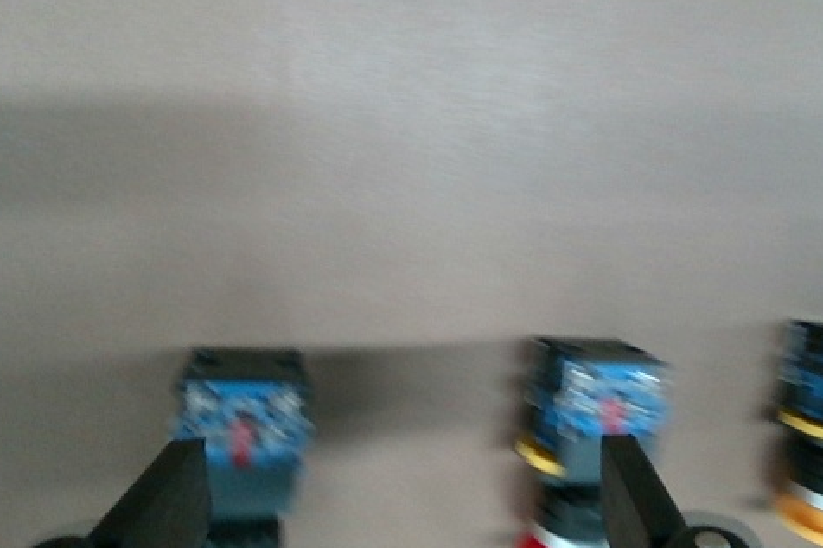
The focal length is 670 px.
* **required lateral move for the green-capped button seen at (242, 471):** Left.
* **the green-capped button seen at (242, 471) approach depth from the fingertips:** 0.4 inches.
